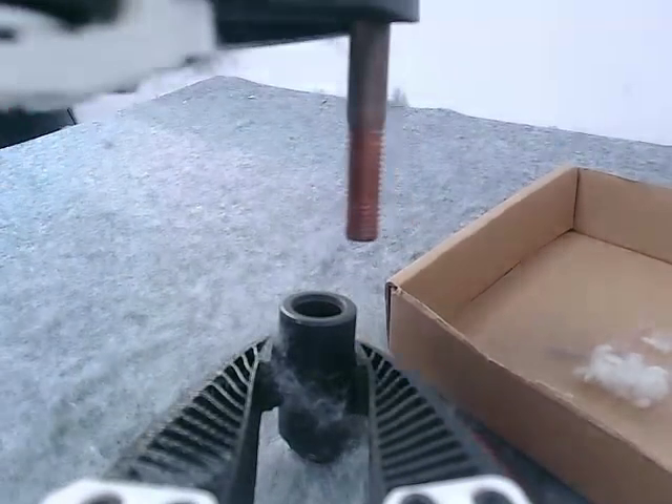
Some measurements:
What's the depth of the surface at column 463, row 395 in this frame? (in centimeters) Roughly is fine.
I'd estimate 17cm.
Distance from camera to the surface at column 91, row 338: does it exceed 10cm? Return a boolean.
True
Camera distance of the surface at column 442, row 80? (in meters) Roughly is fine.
The surface at column 442, row 80 sits about 0.43m away.
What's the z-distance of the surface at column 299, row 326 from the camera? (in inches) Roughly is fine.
Approximately 4in.
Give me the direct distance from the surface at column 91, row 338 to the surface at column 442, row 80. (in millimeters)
It's about 355mm.
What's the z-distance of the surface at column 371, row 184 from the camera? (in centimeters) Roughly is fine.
That's 11cm.
